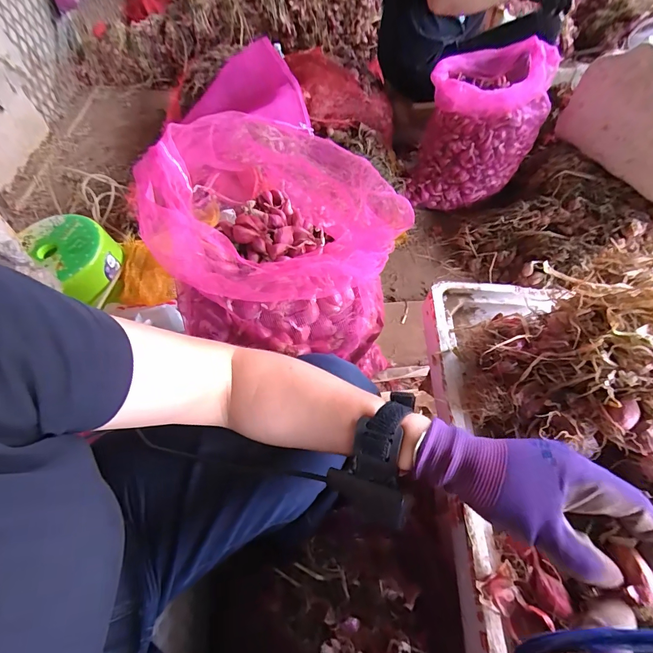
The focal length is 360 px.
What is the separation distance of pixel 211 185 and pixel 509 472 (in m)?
0.97

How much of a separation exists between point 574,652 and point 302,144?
1188mm

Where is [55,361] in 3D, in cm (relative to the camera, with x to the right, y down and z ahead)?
(-14.9, 1.9, 19.7)

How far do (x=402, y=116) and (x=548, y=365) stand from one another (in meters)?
1.28

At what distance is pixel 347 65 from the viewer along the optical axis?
53.00 inches

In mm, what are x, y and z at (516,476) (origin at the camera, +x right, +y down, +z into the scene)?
(128, 101, 241)

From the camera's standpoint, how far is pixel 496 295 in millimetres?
487

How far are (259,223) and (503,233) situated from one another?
0.90 metres

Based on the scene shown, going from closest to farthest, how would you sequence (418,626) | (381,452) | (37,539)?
(37,539) → (381,452) → (418,626)

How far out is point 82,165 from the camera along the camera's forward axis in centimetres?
138.0

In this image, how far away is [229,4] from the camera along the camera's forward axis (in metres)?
1.51

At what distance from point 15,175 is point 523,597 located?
1821mm

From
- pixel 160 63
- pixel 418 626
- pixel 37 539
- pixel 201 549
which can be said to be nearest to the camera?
pixel 37 539

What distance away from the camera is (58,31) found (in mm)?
1532

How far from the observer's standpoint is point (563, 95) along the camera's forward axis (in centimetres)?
130.9

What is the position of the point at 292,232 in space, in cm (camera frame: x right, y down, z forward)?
(-4.9, -13.7, 51.9)

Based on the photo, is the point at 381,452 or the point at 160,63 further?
the point at 160,63

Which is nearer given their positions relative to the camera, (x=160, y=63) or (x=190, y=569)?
(x=190, y=569)

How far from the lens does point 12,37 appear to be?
135.0cm

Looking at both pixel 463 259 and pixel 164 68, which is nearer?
pixel 463 259

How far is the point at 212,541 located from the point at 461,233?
1.07 m

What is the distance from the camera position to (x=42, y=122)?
1.45 m

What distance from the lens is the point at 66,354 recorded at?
0.663 ft
